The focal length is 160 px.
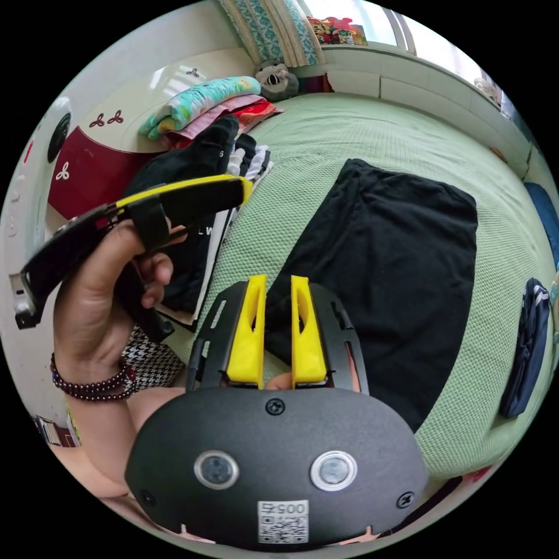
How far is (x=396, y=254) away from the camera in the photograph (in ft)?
0.641

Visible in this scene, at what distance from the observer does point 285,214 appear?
27.5cm

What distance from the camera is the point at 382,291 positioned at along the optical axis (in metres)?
0.188

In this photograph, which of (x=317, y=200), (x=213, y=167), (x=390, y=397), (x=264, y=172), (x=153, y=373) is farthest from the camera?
(x=153, y=373)

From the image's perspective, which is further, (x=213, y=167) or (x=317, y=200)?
(x=317, y=200)

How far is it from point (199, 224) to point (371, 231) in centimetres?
25.8

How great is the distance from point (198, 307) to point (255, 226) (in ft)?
0.567

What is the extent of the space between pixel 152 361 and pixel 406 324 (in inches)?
36.88

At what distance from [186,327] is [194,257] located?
12.9 centimetres

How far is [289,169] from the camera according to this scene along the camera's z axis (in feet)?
1.049

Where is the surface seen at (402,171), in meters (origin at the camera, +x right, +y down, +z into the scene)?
(0.264, -0.248, 0.249)

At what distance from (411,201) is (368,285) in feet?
0.602

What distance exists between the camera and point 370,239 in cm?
21.2

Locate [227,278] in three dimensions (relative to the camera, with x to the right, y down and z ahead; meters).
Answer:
(-0.093, -0.011, 0.271)

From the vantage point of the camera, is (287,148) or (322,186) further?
(287,148)

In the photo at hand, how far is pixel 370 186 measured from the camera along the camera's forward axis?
0.746ft

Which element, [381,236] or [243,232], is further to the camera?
[243,232]

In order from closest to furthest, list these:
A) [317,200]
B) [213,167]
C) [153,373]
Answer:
[213,167], [317,200], [153,373]

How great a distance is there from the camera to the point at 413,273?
7.09 inches

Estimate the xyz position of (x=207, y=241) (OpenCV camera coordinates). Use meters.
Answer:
(-0.117, -0.067, 0.235)

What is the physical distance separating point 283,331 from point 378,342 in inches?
4.83

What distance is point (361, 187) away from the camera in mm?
226

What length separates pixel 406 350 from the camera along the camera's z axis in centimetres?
15.5
